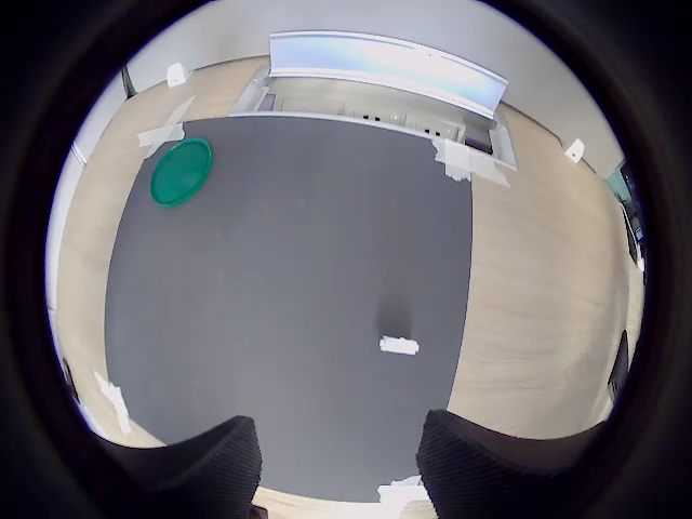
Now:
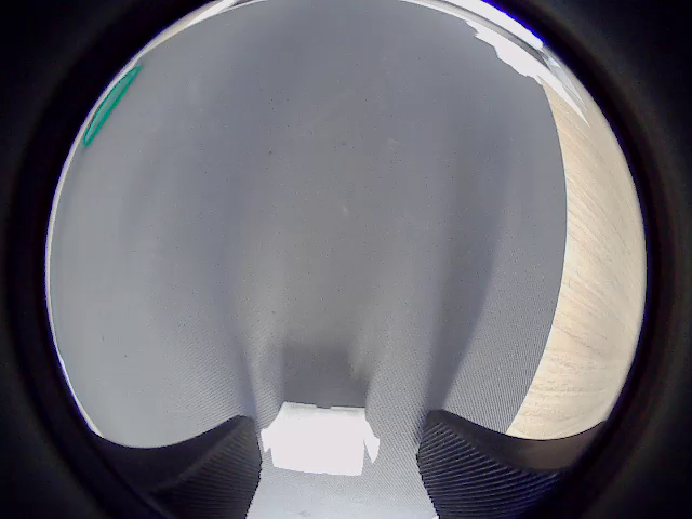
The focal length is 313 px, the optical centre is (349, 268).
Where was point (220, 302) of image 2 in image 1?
[336, 304]
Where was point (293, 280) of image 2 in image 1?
[364, 293]
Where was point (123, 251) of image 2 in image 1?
[271, 290]
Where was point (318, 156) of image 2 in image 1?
[366, 249]
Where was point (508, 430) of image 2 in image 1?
[460, 351]
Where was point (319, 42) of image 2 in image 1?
[353, 186]
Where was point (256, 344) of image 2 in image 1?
[352, 318]
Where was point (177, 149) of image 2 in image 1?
[299, 243]
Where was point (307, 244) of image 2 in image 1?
[367, 281]
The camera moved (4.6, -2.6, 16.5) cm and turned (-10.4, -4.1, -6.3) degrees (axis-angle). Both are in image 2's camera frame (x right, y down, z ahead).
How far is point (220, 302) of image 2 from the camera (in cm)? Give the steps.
In image 1: (336, 304)
Lens distortion: too large to triangulate
Depth by eye ≈ 8.4 cm
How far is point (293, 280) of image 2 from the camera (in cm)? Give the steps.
In image 1: (364, 293)
Lens distortion: small
With the camera's turn undone = (364, 293) rotated by (10.4, 4.1, 6.3) degrees = (387, 239)
Parallax in x = 387 - 293 = 94 px
Pixels from centre = 387 - 349 = 38 px
Depth = (focal length * move right - pixels from centre * move ahead) / parallax = (313 * 4.6 - 38 * 16.5) / 94 = (1439.8 - 627) / 94 = 812.8 / 94 = 8.6 cm
